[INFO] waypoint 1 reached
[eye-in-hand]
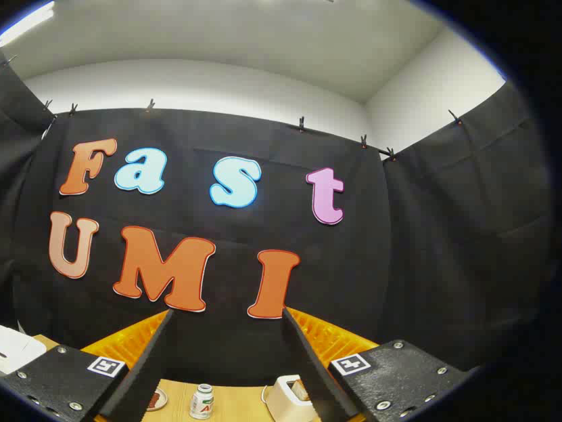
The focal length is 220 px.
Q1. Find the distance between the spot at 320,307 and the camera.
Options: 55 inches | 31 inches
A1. 31 inches

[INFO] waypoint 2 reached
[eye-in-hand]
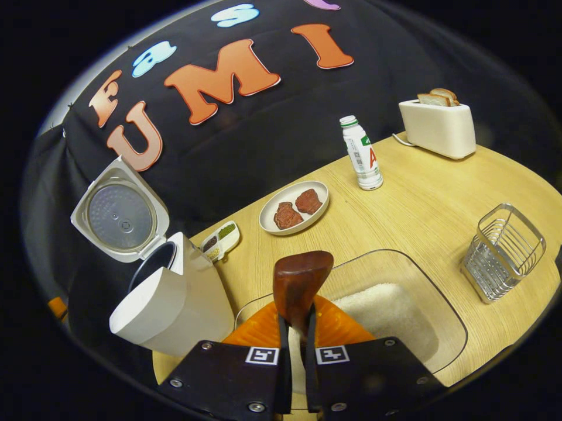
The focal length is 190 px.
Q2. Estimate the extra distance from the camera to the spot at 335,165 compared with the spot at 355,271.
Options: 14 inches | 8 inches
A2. 14 inches

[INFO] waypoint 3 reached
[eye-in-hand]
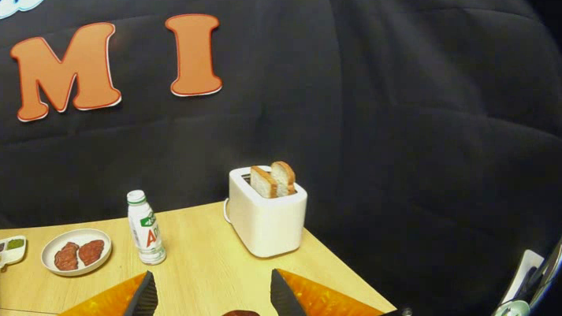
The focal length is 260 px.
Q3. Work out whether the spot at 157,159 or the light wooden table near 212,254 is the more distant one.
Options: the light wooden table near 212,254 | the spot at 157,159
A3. the spot at 157,159

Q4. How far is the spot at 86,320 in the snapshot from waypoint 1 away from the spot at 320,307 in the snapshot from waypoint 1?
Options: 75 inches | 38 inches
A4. 38 inches

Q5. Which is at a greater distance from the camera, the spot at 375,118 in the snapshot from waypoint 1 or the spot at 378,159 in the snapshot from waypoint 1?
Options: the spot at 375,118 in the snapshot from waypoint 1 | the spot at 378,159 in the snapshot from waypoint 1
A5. the spot at 375,118 in the snapshot from waypoint 1

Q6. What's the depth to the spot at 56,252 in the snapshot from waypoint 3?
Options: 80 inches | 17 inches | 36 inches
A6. 17 inches

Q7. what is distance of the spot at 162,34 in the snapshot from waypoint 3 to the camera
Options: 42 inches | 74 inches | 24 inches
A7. 24 inches

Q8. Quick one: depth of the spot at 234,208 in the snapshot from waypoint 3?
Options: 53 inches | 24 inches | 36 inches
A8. 24 inches

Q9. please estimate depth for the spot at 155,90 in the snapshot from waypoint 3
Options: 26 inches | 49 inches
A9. 26 inches

